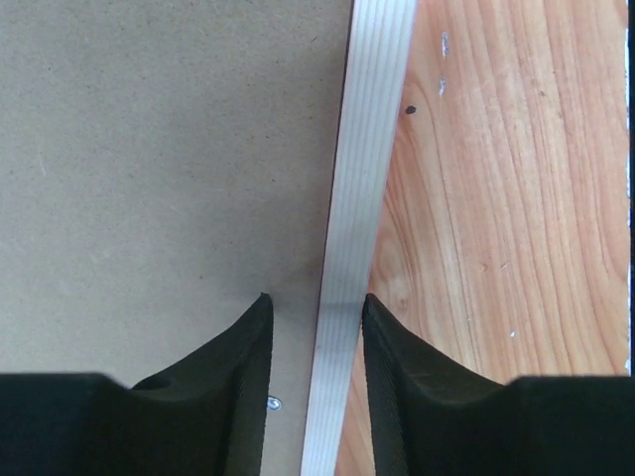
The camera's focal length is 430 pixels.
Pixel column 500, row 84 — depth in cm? Depth: 11.6 cm.
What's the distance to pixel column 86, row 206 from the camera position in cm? Roughly 15.3 cm.
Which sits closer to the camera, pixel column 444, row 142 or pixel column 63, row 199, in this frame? Going with pixel column 444, row 142.
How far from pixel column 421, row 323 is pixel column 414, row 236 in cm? 3.7 cm
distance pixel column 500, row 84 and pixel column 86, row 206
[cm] Around 14.1 cm.
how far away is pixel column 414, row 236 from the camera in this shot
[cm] I'd say 14.2 cm.
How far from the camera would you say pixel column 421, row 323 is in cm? Approximately 15.8 cm.
